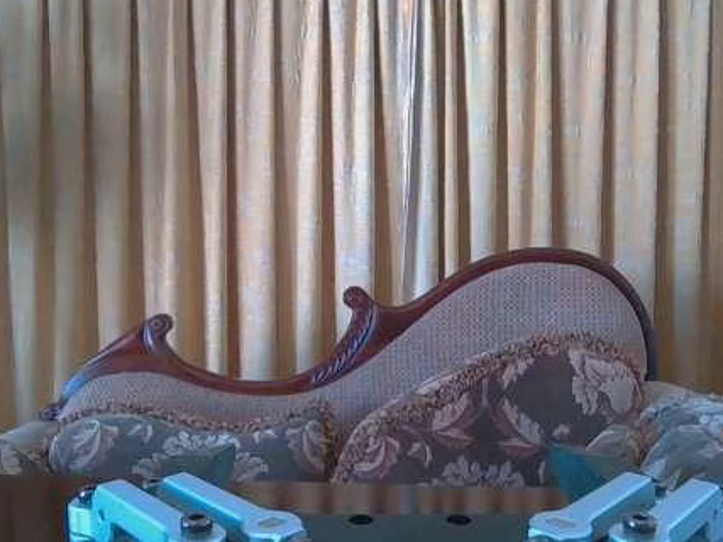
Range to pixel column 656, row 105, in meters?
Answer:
2.353 m or so.
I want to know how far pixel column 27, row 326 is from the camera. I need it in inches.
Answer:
Close to 97.3 in.
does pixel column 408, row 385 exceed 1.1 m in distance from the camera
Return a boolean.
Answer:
True
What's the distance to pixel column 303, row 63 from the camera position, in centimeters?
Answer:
Somewhere near 240.0 cm.
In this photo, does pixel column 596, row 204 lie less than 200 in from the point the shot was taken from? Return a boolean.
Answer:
True
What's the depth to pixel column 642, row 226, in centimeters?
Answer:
234.6 cm or so.
